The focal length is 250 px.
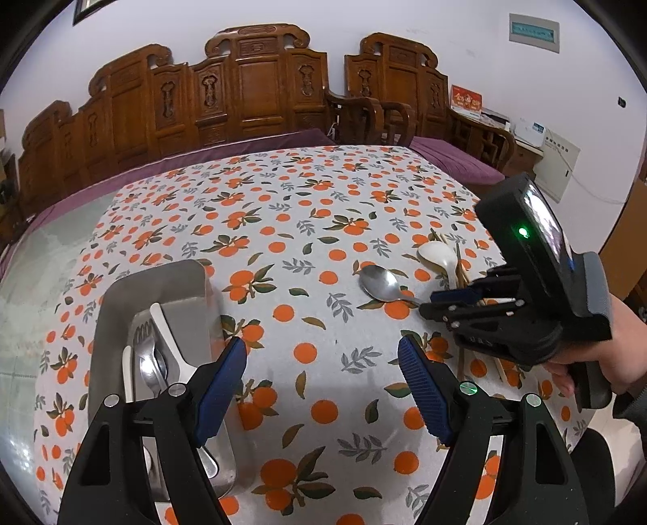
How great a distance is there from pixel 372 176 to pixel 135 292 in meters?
0.469

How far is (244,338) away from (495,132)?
1.456 m

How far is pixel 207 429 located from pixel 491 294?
0.772ft

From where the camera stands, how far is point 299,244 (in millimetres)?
319

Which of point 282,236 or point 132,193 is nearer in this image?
point 282,236

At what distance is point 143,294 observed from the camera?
218 mm

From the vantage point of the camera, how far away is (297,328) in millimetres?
235

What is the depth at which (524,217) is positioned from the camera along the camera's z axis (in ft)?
0.313

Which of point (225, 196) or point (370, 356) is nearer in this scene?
point (370, 356)

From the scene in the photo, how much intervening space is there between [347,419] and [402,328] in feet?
0.350

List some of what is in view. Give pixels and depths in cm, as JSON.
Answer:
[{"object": "fork", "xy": [142, 343], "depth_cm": 19.5}, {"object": "metal tray", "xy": [162, 291], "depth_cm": 22.7}, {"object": "tablecloth", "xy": [307, 242], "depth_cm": 32.2}]

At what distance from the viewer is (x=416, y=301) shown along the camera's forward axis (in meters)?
0.260

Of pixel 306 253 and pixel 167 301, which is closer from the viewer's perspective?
pixel 167 301

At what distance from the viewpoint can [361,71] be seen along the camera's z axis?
3.292 feet

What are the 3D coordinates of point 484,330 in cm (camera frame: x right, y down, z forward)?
(11.0, 3.8, 14.0)

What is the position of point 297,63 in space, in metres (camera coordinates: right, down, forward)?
(-0.130, -1.066, 0.911)

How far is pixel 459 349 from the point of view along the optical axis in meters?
0.219

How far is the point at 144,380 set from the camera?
0.575 ft
